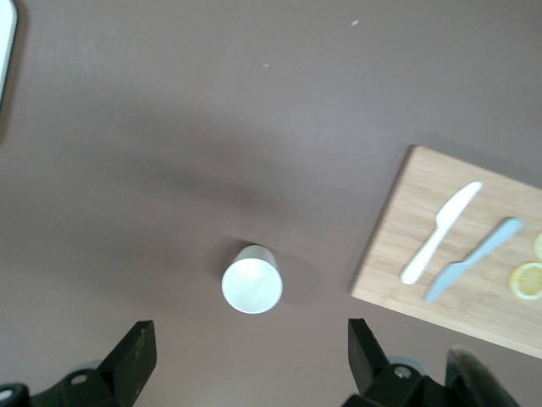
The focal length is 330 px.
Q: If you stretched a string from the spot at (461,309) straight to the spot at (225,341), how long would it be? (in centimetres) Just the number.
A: 36.9
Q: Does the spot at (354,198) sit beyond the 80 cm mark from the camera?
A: nope
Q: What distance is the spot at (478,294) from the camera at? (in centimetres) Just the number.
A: 48.5
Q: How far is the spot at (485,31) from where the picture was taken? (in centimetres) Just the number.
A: 42.1
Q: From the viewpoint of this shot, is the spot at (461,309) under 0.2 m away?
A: nope
